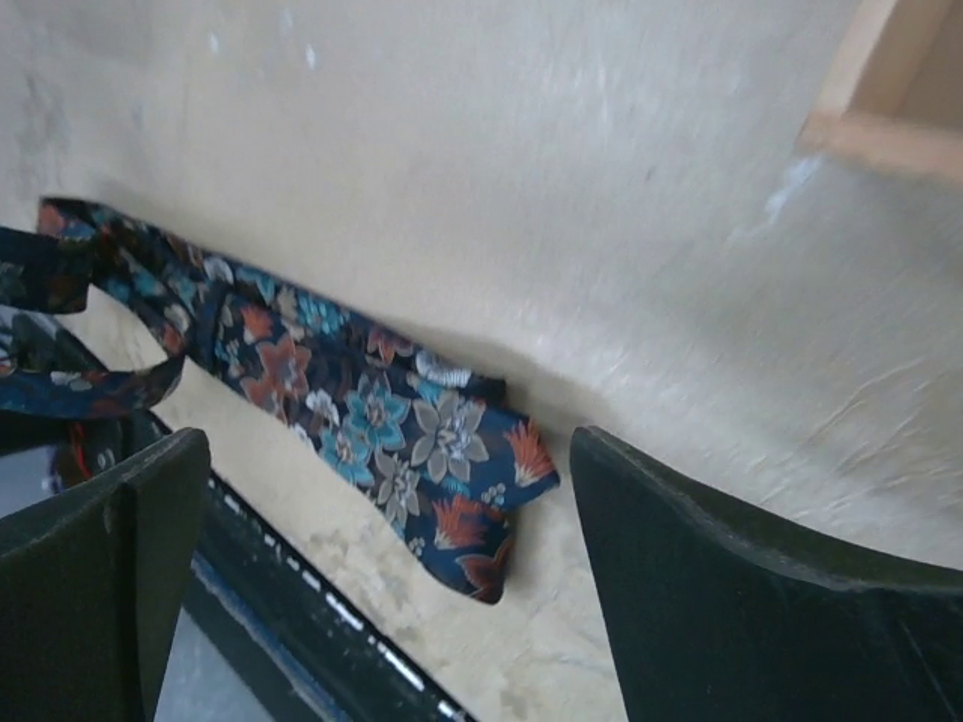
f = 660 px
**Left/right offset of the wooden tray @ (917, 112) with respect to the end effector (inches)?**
4.4 inches to the right

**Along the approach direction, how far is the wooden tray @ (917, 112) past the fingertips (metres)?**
approximately 0.048 metres

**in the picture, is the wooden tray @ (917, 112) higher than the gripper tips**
yes

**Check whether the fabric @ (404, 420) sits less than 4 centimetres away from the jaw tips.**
no

